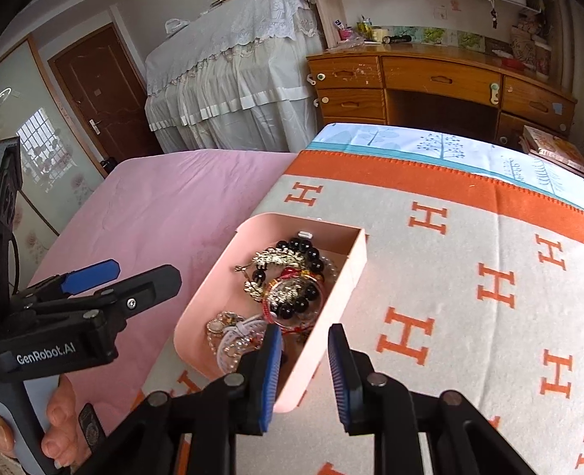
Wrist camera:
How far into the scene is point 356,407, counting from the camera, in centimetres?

6.4

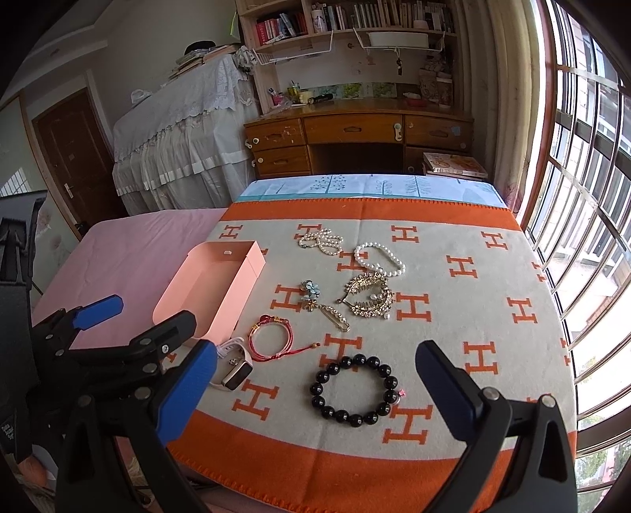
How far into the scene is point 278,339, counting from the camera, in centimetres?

29.8

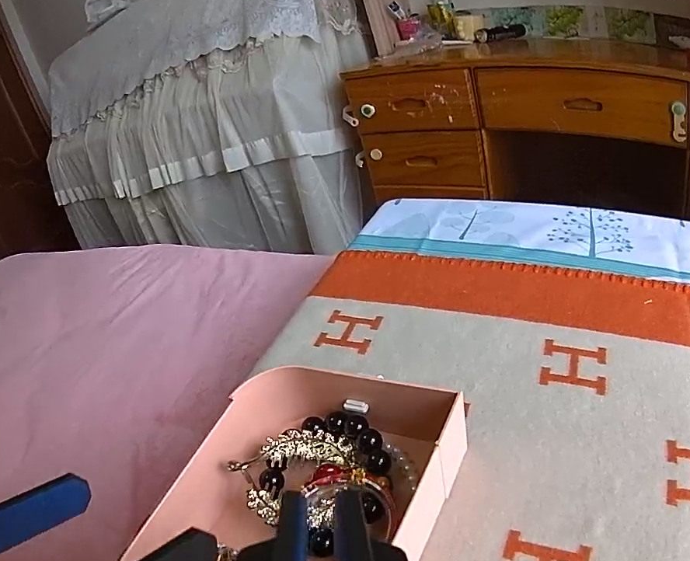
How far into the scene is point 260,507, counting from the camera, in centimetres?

22.6

